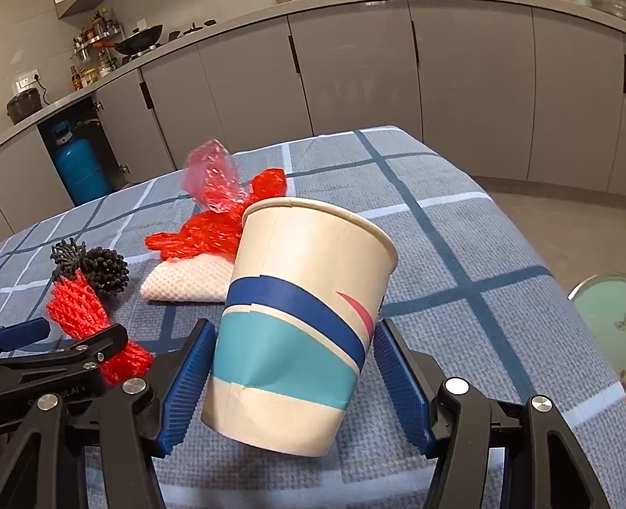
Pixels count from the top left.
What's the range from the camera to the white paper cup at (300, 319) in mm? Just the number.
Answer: 97
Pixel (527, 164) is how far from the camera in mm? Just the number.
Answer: 935
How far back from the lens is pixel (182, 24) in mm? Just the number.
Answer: 1448
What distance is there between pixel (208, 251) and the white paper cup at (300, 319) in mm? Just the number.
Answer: 159
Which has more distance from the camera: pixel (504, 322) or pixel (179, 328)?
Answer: pixel (179, 328)
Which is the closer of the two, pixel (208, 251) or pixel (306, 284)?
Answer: pixel (306, 284)
